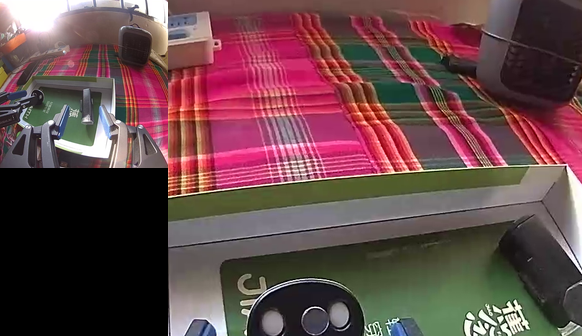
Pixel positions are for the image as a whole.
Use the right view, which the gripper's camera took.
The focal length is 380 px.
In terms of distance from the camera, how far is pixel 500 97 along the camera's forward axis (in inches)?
14.03

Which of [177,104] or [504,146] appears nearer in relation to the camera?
[177,104]

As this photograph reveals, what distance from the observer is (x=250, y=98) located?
0.27 meters

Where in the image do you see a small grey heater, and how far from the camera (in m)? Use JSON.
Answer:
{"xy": [536, 38], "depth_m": 0.312}

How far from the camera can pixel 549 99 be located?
35.2 centimetres

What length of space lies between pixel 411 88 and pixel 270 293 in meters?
0.23

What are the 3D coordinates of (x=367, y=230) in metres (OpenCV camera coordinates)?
(-0.003, 0.032, 0.193)

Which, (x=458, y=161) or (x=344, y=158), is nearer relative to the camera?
(x=344, y=158)

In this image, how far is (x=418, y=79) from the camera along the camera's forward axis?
0.35m

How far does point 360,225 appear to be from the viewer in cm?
19.2

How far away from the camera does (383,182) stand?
18.4cm

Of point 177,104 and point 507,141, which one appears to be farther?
point 507,141

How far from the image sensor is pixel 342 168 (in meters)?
0.23

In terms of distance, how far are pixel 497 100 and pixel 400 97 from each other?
108mm

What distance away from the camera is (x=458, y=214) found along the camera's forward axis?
215mm

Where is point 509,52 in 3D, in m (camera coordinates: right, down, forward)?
(0.123, -0.106, 0.321)

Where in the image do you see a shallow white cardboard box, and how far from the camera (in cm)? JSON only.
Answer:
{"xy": [362, 205], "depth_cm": 18.6}

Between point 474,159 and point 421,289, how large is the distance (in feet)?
0.41

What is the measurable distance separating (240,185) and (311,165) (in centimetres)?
4.5
